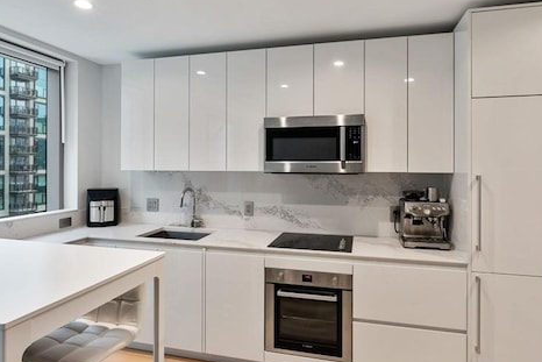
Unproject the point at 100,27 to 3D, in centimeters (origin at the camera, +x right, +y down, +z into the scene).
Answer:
(-119, -107, 251)

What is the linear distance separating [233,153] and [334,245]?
103cm

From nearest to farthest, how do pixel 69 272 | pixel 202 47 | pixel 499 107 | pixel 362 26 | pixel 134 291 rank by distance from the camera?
1. pixel 69 272
2. pixel 134 291
3. pixel 499 107
4. pixel 362 26
5. pixel 202 47

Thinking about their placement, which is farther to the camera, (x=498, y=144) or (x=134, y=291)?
(x=498, y=144)

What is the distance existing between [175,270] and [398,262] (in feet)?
5.09

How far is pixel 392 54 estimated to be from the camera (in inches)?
97.2

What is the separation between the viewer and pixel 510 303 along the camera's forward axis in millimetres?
2106

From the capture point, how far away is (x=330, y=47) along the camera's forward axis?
2.58 metres

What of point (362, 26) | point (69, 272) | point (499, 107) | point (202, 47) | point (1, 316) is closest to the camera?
point (1, 316)

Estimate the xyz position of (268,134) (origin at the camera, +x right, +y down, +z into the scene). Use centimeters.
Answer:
(-2, -35, 273)

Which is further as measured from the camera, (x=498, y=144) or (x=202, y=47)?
(x=202, y=47)

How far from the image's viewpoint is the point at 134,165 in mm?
3134

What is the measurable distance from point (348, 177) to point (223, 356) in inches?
63.3

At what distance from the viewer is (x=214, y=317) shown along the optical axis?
8.68 feet

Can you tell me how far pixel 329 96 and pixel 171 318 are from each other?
1981mm

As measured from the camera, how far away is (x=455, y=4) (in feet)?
6.92

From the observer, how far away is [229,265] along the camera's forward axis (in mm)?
2606

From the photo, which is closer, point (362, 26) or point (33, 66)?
point (362, 26)

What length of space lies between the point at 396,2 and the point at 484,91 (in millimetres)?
729

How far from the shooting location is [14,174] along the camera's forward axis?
9.65ft

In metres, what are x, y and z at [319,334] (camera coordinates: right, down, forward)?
(0.32, 1.01, 2.48)

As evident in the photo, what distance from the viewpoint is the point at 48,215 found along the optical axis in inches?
119

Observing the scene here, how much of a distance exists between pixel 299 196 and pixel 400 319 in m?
1.19
